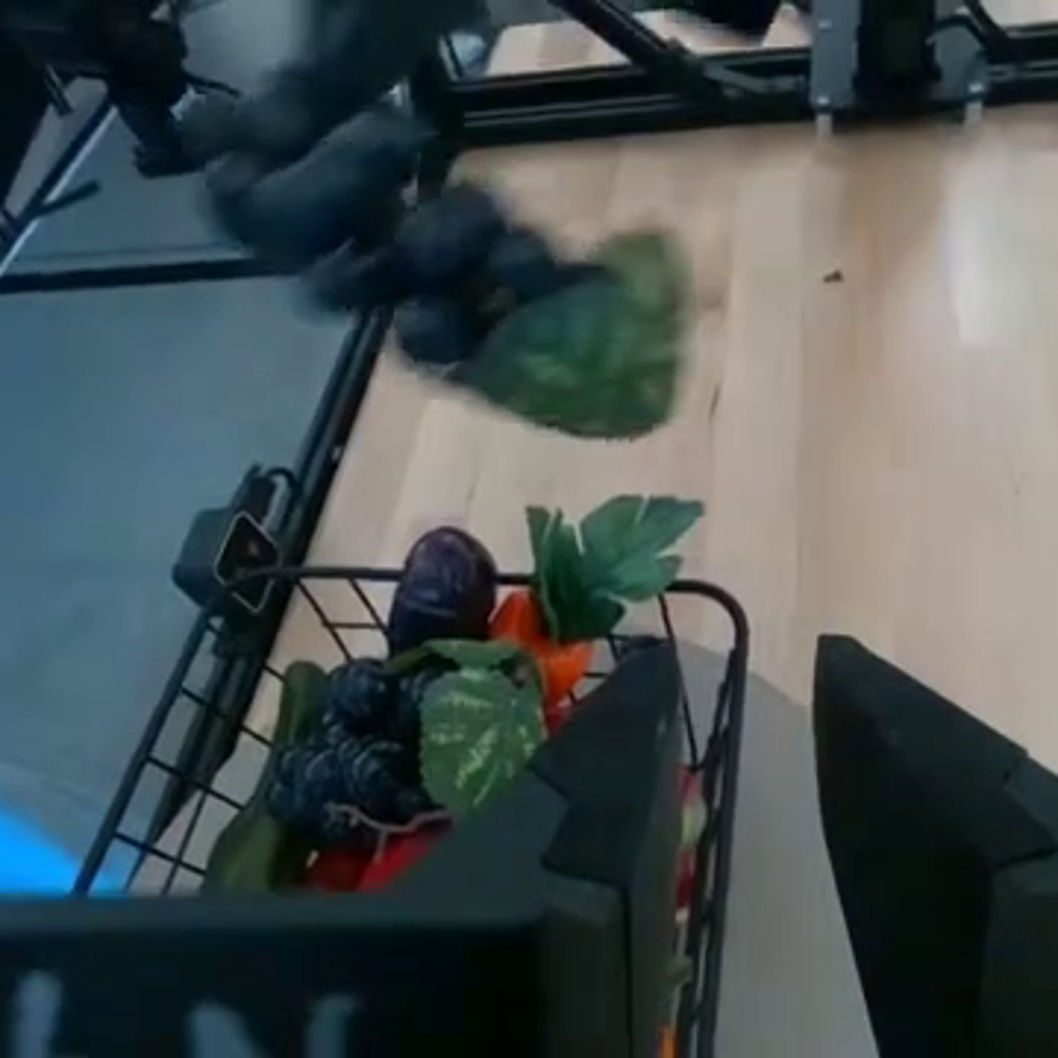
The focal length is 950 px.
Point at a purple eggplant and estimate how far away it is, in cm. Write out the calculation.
Position in the image: (448, 586)
Endpoints: (395, 593), (495, 593)
Span in the image = 495 - 395 = 100 px
Physical span ≈ 3.5 cm
Distance = focal length · physical span / span in the image = 950 · 3.5 / 100 = 33.2 cm
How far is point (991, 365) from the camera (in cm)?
55.2
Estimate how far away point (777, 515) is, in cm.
51.6
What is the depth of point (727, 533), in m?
0.51
